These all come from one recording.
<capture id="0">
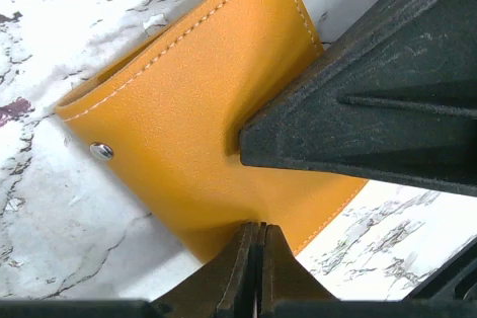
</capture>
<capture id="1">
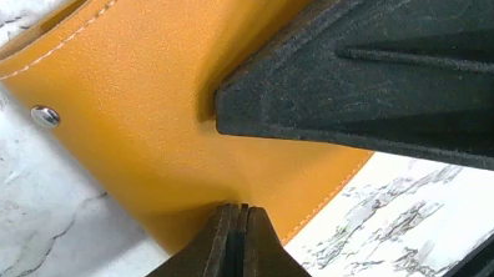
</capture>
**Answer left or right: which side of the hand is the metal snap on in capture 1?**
Left

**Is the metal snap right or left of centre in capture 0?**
Left

